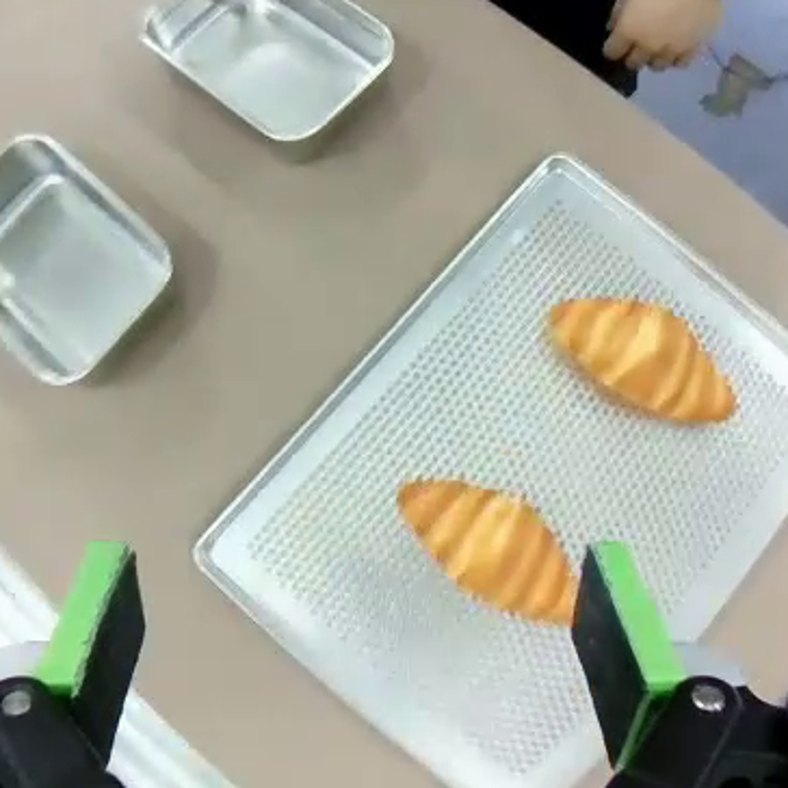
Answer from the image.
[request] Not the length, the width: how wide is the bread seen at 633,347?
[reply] 68 millimeters
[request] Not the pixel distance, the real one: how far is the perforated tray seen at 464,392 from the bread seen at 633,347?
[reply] 122 millimeters
